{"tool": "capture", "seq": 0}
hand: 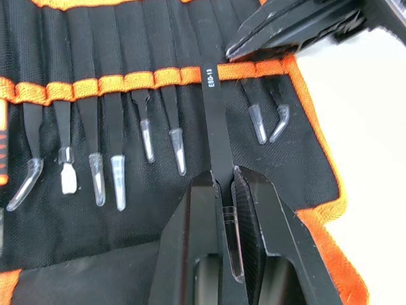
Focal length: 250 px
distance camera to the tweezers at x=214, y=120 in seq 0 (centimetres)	12.0
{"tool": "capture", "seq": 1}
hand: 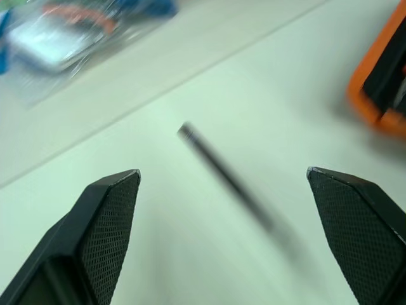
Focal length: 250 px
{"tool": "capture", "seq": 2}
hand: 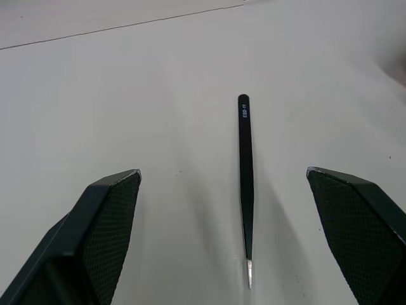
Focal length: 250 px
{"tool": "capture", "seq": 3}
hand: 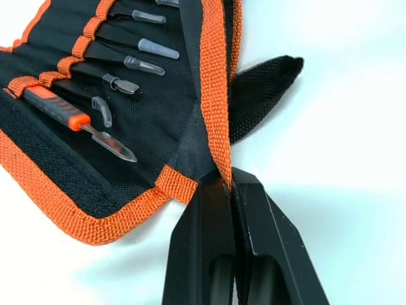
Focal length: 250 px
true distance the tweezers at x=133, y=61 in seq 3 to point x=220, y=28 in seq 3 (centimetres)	5.5
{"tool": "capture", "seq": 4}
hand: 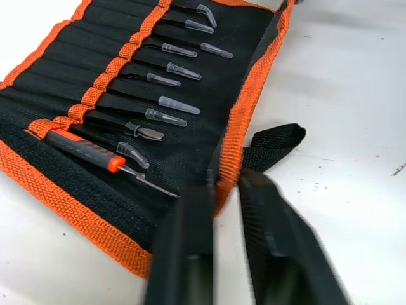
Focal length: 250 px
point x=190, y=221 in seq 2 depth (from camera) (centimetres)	13.5
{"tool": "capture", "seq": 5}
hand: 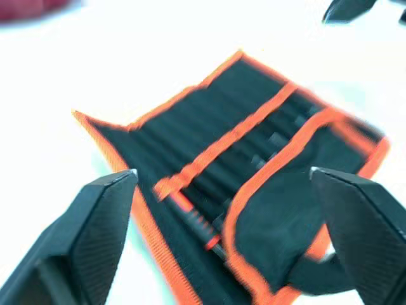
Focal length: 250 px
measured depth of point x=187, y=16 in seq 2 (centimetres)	25.0
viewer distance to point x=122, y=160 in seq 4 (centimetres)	13.1
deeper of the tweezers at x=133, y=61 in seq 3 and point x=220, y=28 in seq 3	tweezers at x=133, y=61 in seq 3
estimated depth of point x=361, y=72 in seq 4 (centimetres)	18.1
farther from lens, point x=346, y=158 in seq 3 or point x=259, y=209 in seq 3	point x=346, y=158 in seq 3
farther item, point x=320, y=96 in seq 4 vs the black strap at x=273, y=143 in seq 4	point x=320, y=96 in seq 4
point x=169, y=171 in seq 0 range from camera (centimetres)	13.5
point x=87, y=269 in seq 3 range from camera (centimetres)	10.9
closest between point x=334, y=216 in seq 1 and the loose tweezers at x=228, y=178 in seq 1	point x=334, y=216 in seq 1
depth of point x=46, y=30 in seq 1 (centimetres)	29.3
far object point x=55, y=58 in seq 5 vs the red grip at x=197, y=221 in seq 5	point x=55, y=58 in seq 5
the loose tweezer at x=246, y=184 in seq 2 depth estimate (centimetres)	14.6
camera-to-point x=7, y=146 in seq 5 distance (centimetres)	20.0
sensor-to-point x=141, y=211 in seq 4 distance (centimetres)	11.6
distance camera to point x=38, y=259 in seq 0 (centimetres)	11.3
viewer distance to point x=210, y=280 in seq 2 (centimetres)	11.9
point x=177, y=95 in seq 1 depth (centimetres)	25.3
